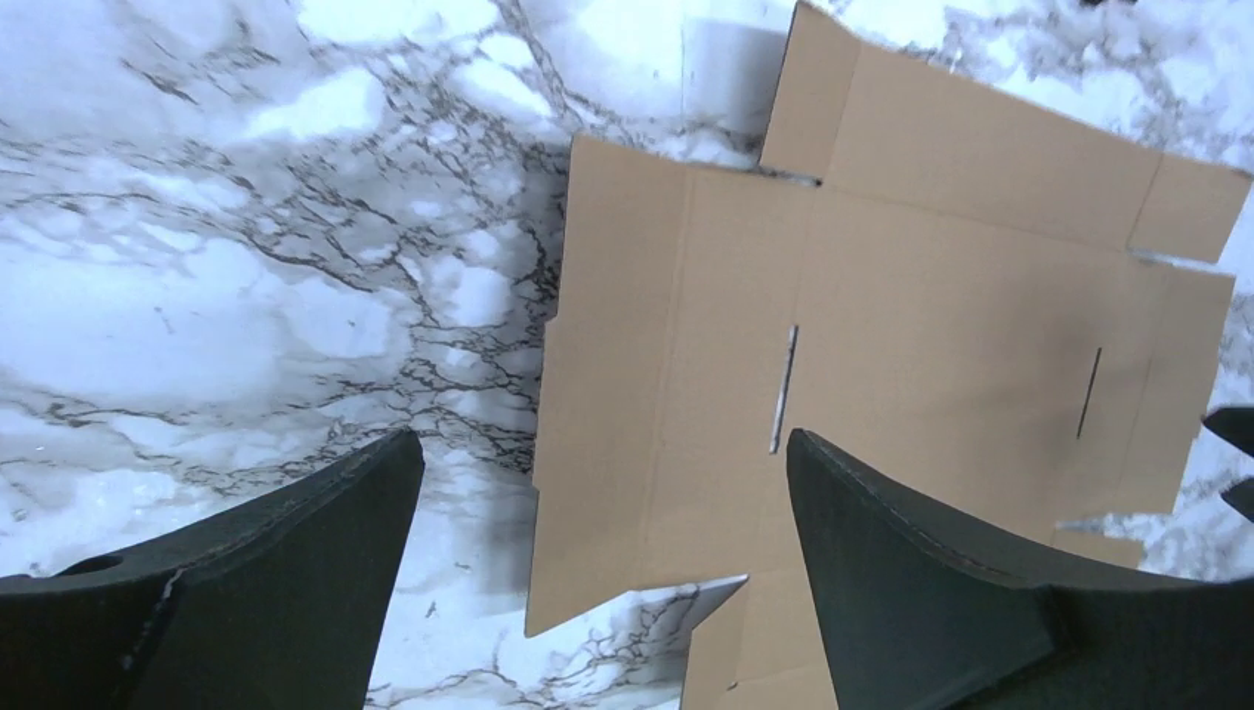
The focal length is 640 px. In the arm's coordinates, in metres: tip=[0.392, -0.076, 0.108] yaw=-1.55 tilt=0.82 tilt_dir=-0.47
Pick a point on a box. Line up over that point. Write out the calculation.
Box: at (890, 295)
Going straight down, the gripper lands at: (494, 376)
Error right in the picture ~ 0.195 m
Error up in the picture ~ 0.024 m
Picture right, in the arm's axes = (cos(yaw), sin(yaw)) = (cos(-1.55), sin(-1.55)) = (0.021, -1.000)
Picture up, in the arm's axes = (-sin(yaw), cos(yaw)) = (1.000, 0.021)
Move = error right * picture right + error up * picture up = 0.195 * (0.021, -1.000) + 0.024 * (1.000, 0.021) = (0.028, -0.194) m
Goal = tip + move = (0.392, -0.076) + (0.028, -0.194) = (0.420, -0.270) m
Distance to move = sqrt(0.028**2 + (-0.194)**2) = 0.196 m
Lined up already (within 0.02 m)? 0.196 >= 0.02, so no
